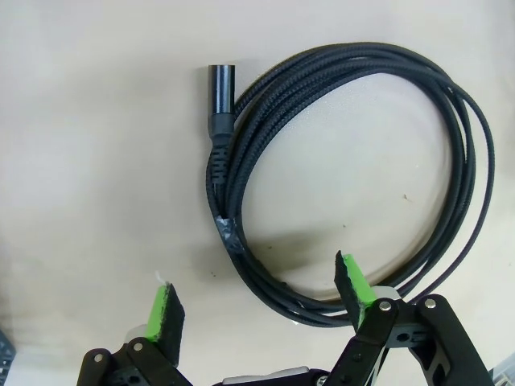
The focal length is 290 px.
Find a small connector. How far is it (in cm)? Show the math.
Pixel: (220, 124)
Opposite edges: (208, 124), (233, 124)
Apparent span = 233 − 208 = 25 px
Actual span ≈ 1.1 cm
Depth = focal length × actual span / apparent span = 290 × 1.1 / 25 = 12.8 cm
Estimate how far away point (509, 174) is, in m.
0.172
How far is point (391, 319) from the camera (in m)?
0.089
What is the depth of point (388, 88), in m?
0.138
